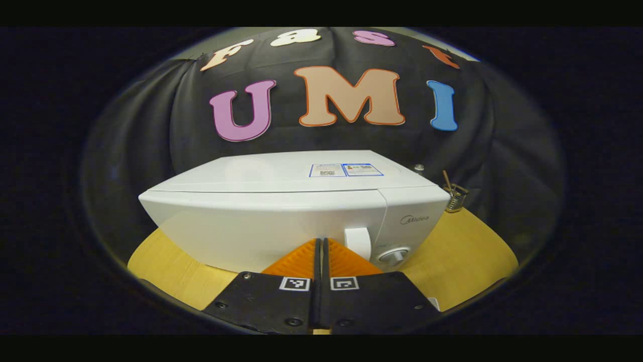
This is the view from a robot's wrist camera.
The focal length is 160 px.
Prompt: I need to know which of the spot at pixel (407, 147) and the spot at pixel (226, 257) is farther from the camera.
Response: The spot at pixel (407, 147)

Prompt: Is the spot at pixel (370, 193) out past 90 mm from the camera? Write 1 for yes and 0 for no.
Response: 1

Prompt: How far is the spot at pixel (415, 281) from me, looking through this camera? Answer in mm.
Response: 224 mm

